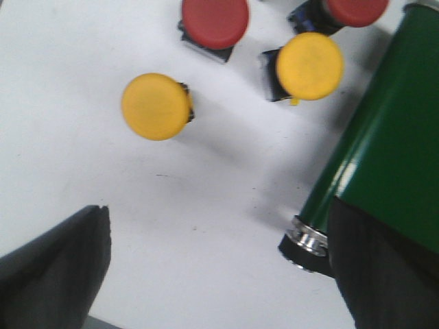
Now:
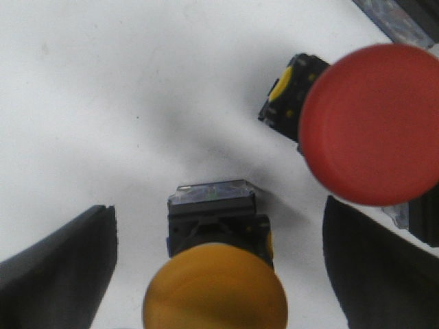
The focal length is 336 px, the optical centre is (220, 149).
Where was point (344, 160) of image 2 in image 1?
[204, 24]
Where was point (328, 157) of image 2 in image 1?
[196, 23]
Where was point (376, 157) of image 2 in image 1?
[217, 22]
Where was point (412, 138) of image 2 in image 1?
[231, 13]
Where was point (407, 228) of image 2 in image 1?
[274, 98]
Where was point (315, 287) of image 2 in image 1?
[232, 150]
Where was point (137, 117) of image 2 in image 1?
[113, 47]
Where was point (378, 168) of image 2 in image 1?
[219, 27]
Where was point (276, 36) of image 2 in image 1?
out of view
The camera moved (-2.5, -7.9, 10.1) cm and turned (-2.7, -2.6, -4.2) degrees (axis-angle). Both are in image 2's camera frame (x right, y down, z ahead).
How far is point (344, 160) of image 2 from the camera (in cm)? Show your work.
In image 1: (204, 24)
Lens distortion: small
Without the rotation = (204, 24) rotated by (2.7, 2.6, 4.2) degrees = (229, 5)
Parallax in y = 5 - 160 = -155 px
Pixels from centre = 5 - 149 = -144 px
Depth = (focal length × move down - pixels from centre × move ahead) / parallax = (336 × (-7.9) - (-144) × 10.1) / (-155) = (-2654.4 - (-1454.4)) / (-155) = -1200 / (-155) = 7.7 cm
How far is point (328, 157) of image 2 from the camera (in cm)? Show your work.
In image 1: (196, 23)
Lens distortion: small
Without the rotation = (196, 23) rotated by (2.7, 2.6, 4.2) degrees = (221, 4)
Parallax in y = 4 - 157 = -153 px
Pixels from centre = 4 - 149 = -145 px
Depth = (focal length × move down - pixels from centre × move ahead) / parallax = (336 × (-7.9) - (-145) × 10.1) / (-153) = (-2654.4 - (-1464.5)) / (-153) = -1189.9 / (-153) = 7.8 cm
